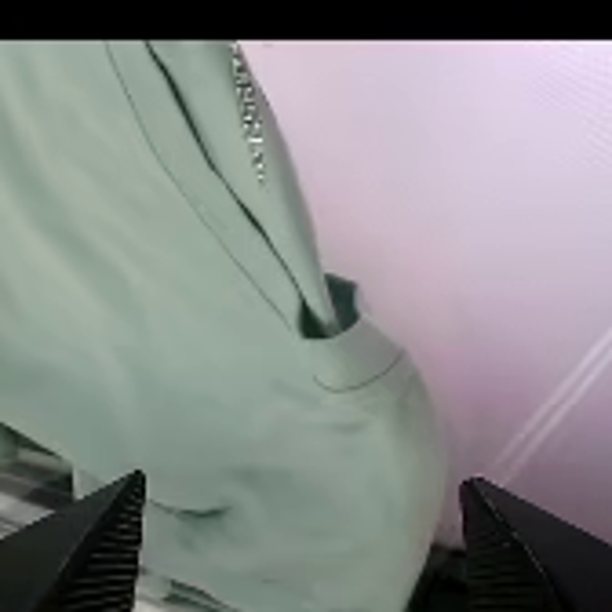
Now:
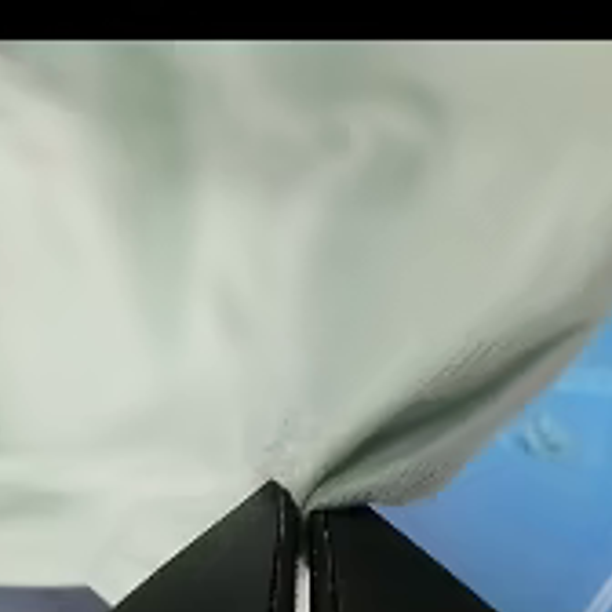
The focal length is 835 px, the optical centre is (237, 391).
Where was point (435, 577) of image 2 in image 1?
on the gripper
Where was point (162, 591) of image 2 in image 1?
on the gripper
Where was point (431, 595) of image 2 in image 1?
on the gripper
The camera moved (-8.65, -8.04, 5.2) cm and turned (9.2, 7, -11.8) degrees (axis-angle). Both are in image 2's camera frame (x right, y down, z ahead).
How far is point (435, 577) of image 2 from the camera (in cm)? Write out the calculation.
Match in image 1: it moves with the camera, so can't triangulate
Depth ≈ 12.3 cm
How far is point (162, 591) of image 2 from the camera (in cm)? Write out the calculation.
Match in image 1: it moves with the camera, so can't triangulate
Depth ≈ 11.7 cm
